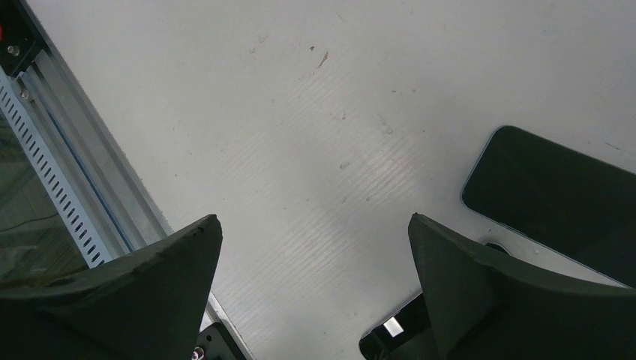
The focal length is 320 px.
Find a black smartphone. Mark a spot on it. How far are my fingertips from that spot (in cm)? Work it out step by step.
Where the fingertips would meet: at (315, 221), depth ~ 14.9 cm
Black smartphone: at (555, 194), depth ~ 23.5 cm
Ahead = object depth - fingertip depth = 23.5 - 14.9 = 8.6 cm
Right of the fingertips ~ 17.5 cm
Down from the fingertips ~ -0.9 cm
Total distance = sqrt(ahead**2 + right**2 + down**2) = sqrt(8.6**2 + 17.5**2 + (-0.9)**2) = 19.5 cm
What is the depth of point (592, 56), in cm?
23.5
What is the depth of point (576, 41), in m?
0.24
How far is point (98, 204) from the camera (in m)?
0.38
